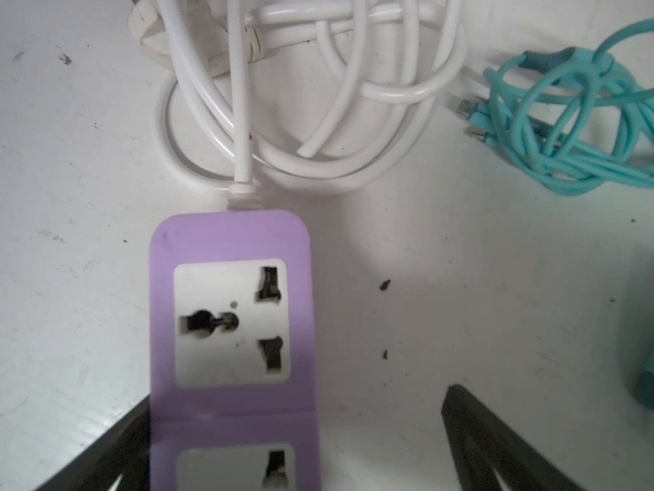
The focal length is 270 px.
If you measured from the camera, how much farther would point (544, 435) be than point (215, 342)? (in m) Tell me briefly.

Measured from the camera, point (544, 435) sits behind point (215, 342) by 0.046 m.

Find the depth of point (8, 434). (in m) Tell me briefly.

Point (8, 434) sits 0.104 m from the camera.

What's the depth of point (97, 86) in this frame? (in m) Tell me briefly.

The estimated depth of point (97, 86) from the camera is 0.128 m.

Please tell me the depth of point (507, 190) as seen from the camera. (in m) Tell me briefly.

The distance from the camera to point (507, 190) is 0.141 m.

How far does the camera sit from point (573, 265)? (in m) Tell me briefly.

In camera coordinates, point (573, 265) has a depth of 0.139 m.

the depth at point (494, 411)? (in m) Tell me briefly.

Point (494, 411) sits 0.126 m from the camera.

